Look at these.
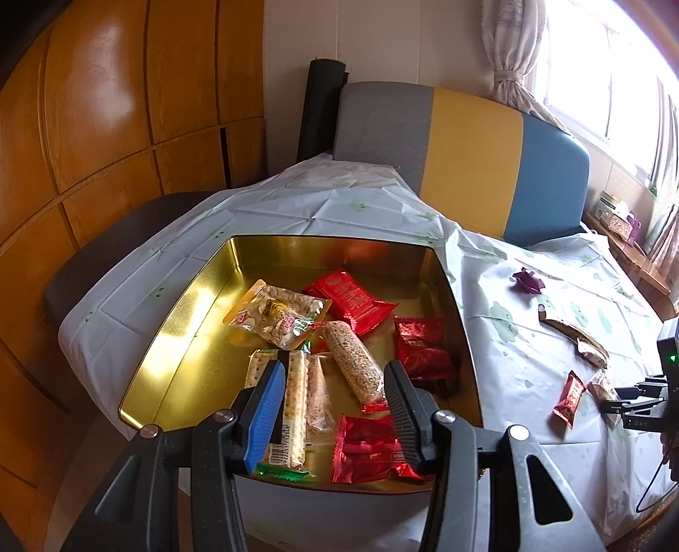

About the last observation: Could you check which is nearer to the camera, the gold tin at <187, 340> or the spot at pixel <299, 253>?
The gold tin at <187, 340>.

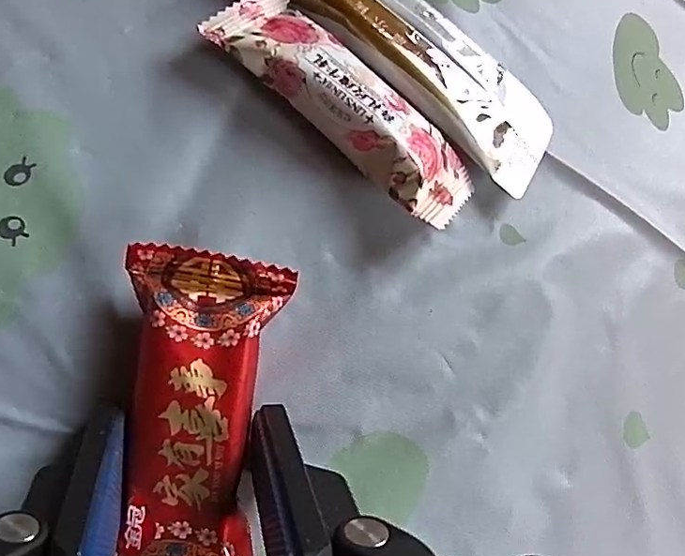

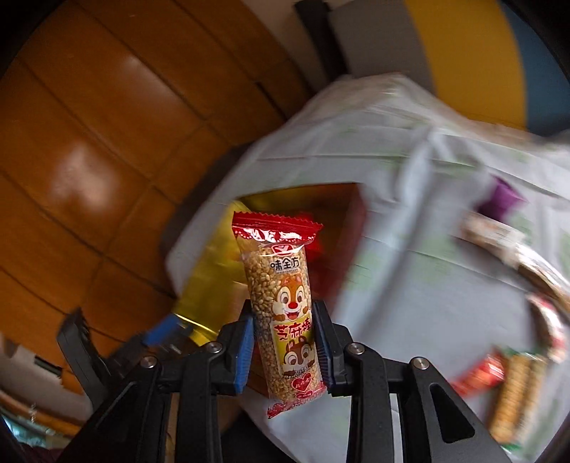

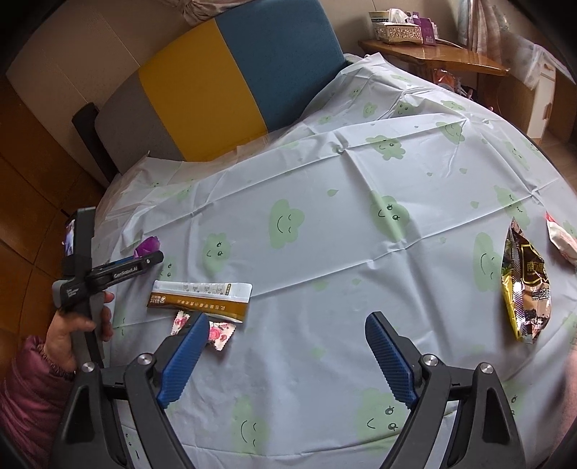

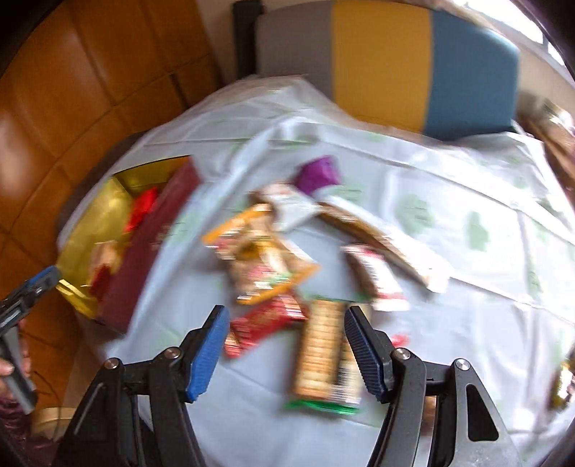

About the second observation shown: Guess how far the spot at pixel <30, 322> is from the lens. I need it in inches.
4.5 in.

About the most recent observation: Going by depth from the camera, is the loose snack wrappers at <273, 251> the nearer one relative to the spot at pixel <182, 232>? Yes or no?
Yes.

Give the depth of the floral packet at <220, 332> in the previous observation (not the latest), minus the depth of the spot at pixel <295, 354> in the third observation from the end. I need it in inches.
4.6 in.

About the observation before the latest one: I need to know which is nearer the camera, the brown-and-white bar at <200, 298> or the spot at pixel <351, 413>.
The spot at pixel <351, 413>.

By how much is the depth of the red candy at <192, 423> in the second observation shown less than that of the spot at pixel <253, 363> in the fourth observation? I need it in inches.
3.5 in.

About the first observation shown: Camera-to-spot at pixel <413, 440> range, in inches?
2.7 in.

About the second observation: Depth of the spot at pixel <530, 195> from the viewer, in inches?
6.8 in.

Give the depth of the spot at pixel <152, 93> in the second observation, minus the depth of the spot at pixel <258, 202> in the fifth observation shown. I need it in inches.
-5.7 in.

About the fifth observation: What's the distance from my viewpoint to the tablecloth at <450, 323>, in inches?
6.5 in.

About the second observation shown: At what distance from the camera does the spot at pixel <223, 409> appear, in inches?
4.3 in.

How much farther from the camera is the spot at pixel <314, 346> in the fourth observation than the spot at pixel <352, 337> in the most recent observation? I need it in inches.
3.7 in.

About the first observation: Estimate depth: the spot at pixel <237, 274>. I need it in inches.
13.7 in.

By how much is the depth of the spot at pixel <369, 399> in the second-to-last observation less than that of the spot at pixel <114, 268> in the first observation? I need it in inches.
8.8 in.

